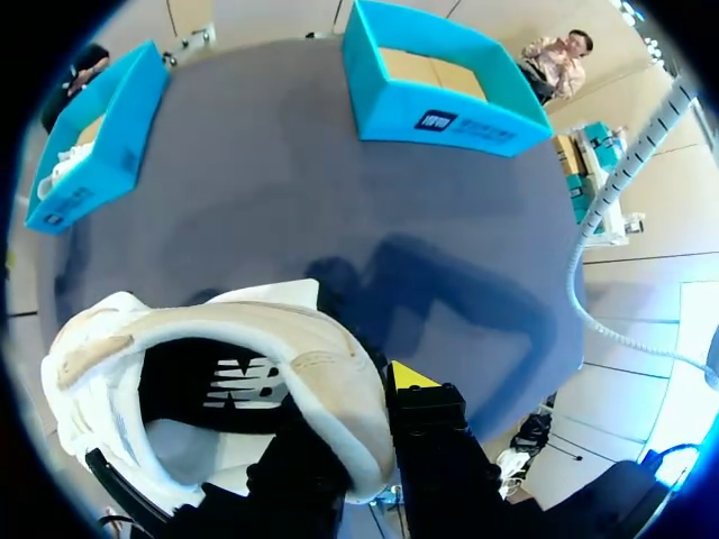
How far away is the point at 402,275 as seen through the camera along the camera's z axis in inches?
13.80

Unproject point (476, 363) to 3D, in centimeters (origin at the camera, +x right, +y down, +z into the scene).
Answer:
(18.9, 16.2, 38.9)

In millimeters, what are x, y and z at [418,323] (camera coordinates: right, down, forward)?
(67, 74, 356)

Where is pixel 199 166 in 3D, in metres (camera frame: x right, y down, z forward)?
(-0.273, -0.170, 0.263)

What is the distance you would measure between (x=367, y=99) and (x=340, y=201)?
0.523ft

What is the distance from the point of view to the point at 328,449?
2.40 inches

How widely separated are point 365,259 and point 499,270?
0.26m

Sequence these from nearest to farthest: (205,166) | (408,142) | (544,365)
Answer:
(205,166), (408,142), (544,365)

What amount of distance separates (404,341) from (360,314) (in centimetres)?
8.3

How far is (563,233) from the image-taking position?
1.625 feet

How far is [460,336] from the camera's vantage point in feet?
1.24

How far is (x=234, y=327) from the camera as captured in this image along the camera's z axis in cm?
7.5

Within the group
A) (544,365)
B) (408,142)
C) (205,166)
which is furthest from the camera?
(544,365)

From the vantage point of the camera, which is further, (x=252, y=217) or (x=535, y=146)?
(x=535, y=146)

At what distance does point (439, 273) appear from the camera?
0.37 meters

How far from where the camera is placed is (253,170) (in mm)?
290

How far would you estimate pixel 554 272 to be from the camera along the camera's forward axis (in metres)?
0.47

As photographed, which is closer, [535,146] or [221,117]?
[221,117]

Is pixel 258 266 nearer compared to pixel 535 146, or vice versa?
pixel 258 266

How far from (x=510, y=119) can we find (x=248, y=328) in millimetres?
439

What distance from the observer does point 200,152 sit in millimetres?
262

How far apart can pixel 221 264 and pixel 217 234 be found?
44 millimetres

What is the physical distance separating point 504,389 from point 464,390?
124 mm
